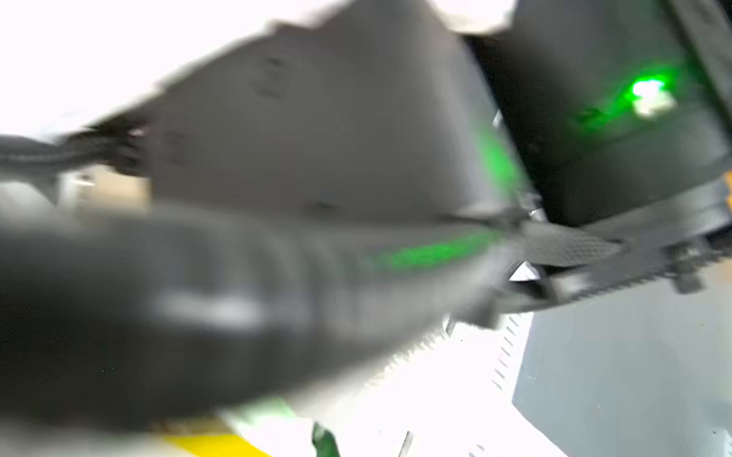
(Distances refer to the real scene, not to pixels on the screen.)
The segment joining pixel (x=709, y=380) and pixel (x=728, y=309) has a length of 14.1 cm.
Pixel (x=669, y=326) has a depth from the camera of 57.8 cm.
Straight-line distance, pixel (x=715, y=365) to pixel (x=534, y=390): 35.8 cm.
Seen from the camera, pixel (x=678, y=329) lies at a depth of 58.7 cm.
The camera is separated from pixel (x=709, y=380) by 59.0 cm.
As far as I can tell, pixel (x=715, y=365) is 60.9 cm from the camera.
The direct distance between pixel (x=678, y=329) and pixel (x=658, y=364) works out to 7.8 cm.
